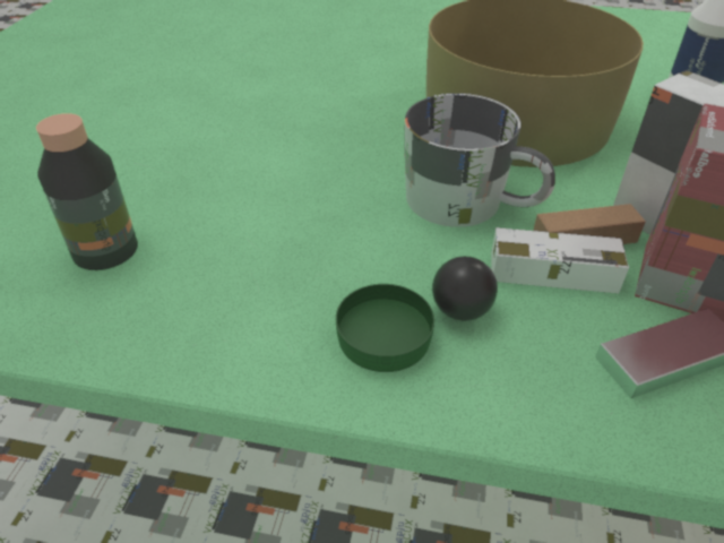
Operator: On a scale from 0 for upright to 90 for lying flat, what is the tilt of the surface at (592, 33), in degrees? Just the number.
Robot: 1
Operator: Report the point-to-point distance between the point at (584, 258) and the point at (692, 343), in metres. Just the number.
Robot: 0.09
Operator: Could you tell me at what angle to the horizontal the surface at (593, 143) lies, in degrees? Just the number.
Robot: 84
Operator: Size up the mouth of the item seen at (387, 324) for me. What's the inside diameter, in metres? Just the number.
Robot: 0.07
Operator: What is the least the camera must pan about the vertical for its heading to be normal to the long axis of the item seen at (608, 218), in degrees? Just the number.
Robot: 10
